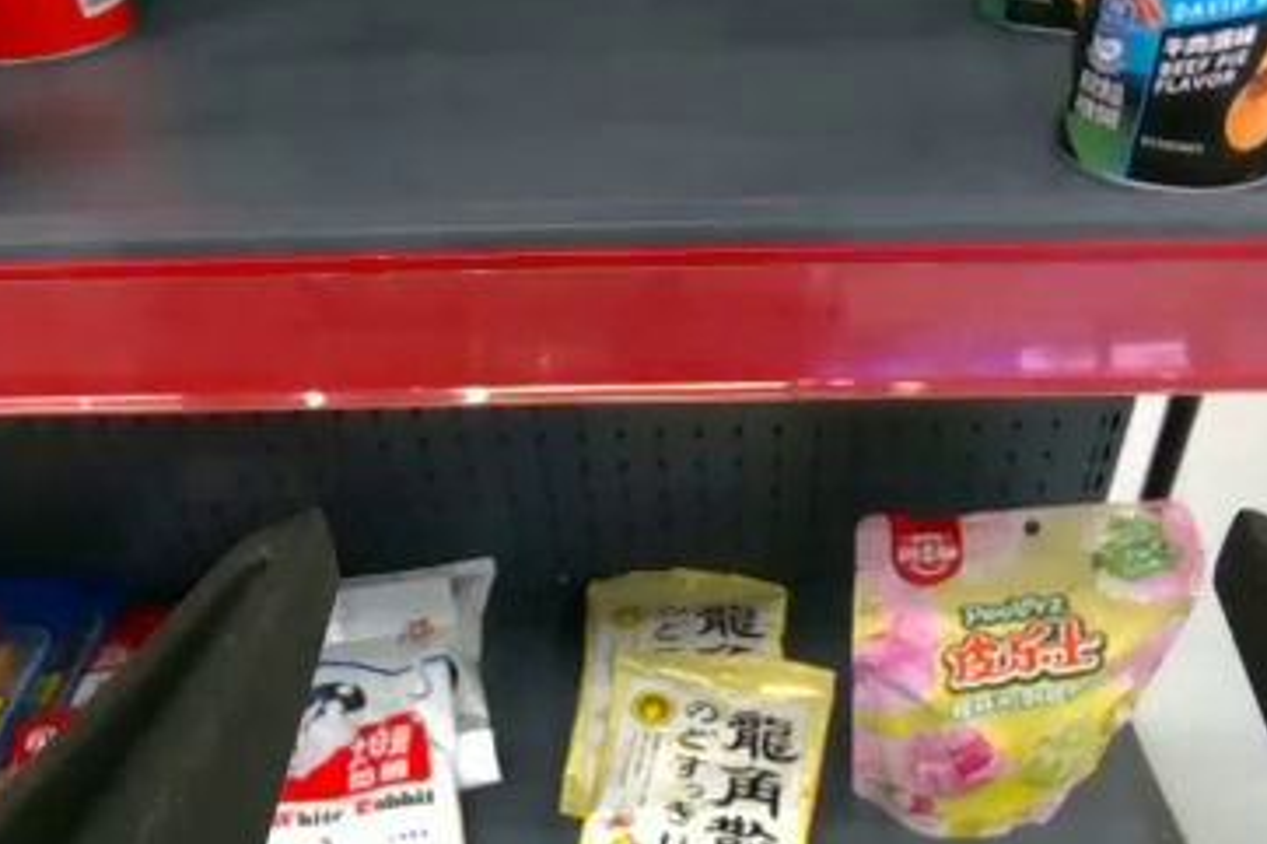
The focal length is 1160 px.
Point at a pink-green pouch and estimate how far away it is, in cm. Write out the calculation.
Pixel: (1020, 663)
Opposite edges: (852, 670), (1156, 670)
Size in the image = 1156 - 852 = 304 px
Actual size: about 16.2 cm
Depth = focal length * actual size / size in the image = 1160 * 16.2 / 304 = 61.8 cm
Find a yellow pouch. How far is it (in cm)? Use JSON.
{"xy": [701, 803], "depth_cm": 65.1}
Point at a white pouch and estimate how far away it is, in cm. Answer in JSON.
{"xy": [362, 786], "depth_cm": 64.9}
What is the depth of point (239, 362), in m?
0.31
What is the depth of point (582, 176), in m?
0.33
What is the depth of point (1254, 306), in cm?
30.7
